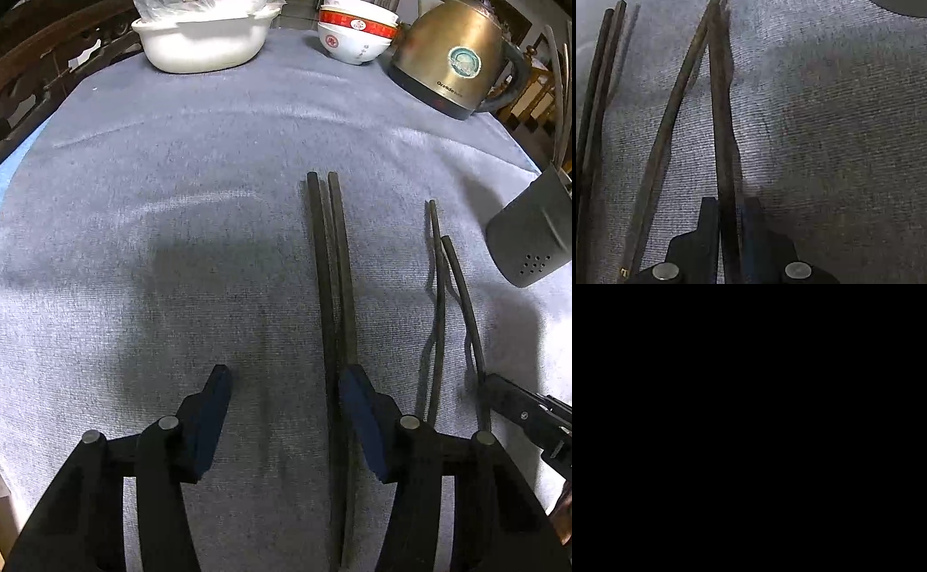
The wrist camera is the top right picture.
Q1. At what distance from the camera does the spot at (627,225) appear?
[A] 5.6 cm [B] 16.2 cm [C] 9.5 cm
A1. [B]

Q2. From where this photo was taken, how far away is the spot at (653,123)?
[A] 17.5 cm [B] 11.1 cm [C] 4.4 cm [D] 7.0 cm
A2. [A]

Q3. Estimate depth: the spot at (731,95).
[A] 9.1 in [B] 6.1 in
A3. [B]

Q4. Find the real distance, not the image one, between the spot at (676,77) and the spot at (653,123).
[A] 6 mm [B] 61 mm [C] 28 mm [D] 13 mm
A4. [C]

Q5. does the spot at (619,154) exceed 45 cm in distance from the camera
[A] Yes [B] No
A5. [B]

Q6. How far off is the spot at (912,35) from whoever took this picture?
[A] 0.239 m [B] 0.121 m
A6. [B]

